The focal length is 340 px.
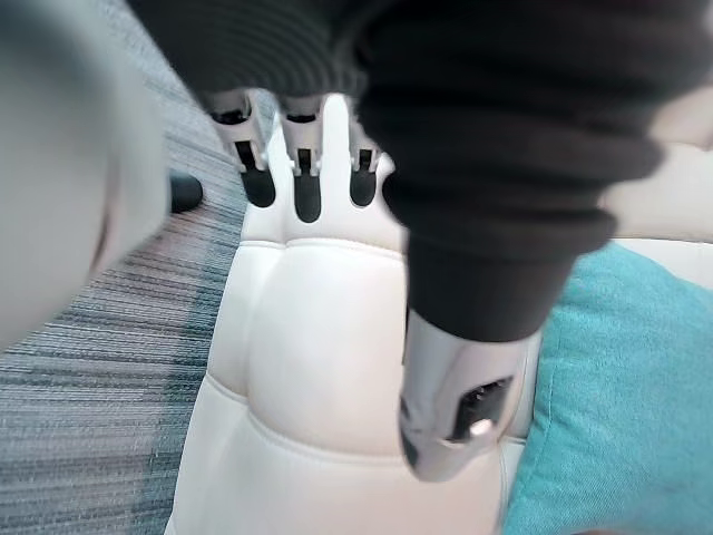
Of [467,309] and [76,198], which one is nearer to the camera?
[467,309]

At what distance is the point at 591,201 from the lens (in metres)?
0.060

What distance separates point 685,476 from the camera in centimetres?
35.6

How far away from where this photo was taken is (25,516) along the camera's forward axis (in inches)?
17.23

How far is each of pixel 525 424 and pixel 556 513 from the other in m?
0.094

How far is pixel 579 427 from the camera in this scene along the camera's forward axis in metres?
0.380

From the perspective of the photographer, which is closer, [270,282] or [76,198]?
[76,198]

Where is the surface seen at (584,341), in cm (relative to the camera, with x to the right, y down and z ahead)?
(26.3, 7.8, 40.3)

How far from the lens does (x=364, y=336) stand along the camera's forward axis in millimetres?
325

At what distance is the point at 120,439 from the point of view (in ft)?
1.664

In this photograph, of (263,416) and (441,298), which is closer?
(441,298)

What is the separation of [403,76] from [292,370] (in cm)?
32.5

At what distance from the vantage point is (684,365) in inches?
14.70

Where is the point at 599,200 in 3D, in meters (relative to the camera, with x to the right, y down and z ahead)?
(0.043, -0.014, 0.062)

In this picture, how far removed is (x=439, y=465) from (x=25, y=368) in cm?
60.2

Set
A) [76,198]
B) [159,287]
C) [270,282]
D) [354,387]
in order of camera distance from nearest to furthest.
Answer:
[76,198], [354,387], [270,282], [159,287]

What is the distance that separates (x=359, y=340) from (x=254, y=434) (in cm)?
15.3

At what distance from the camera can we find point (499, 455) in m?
0.368

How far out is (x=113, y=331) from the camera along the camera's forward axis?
512mm

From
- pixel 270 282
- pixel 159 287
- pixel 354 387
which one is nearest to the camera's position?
pixel 354 387

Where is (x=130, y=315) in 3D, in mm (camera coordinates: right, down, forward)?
(-367, 61, 526)

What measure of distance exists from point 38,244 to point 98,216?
3.5 cm
